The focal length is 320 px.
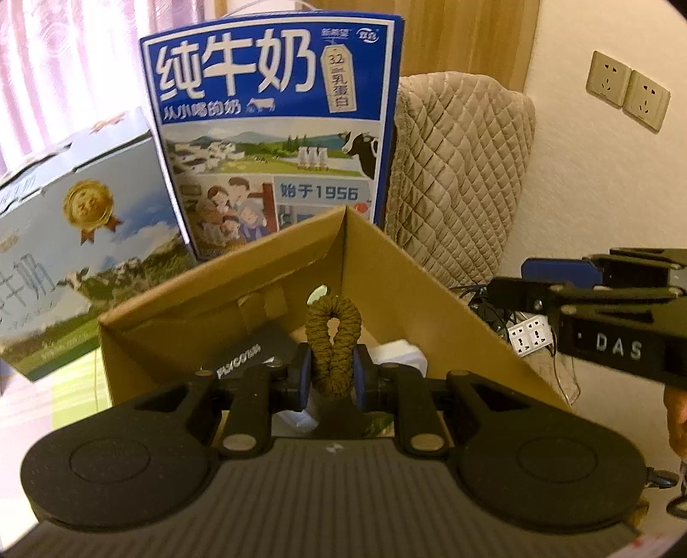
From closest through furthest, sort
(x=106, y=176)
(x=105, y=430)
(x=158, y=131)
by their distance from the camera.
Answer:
(x=105, y=430), (x=106, y=176), (x=158, y=131)

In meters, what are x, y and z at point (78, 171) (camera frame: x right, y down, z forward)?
(-0.198, -0.079, 0.179)

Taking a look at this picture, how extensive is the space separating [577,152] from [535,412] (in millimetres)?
661

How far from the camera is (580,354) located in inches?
3.80

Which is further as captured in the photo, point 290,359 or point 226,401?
point 290,359

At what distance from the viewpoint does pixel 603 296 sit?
0.100 meters

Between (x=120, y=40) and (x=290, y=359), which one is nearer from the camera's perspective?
(x=290, y=359)

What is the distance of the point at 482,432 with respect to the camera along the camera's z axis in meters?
0.060

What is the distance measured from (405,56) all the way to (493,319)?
0.600 m

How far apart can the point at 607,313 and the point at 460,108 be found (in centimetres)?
42.9

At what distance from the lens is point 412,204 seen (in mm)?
474

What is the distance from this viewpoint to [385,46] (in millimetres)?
197

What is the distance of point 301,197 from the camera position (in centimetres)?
30.9

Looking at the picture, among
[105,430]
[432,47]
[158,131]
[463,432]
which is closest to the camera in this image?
[105,430]

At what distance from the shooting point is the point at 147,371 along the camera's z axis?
0.741 ft

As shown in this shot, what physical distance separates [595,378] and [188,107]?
0.935 m

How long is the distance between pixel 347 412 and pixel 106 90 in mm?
1197

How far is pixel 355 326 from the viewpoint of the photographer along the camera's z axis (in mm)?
158

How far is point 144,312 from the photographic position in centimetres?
19.2

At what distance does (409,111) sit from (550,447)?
15.66 inches

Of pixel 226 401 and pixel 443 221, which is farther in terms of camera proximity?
pixel 443 221

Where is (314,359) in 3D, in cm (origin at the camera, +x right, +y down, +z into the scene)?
(-0.9, 4.0, 14.6)

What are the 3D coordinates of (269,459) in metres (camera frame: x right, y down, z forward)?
(-0.013, 0.037, 0.055)
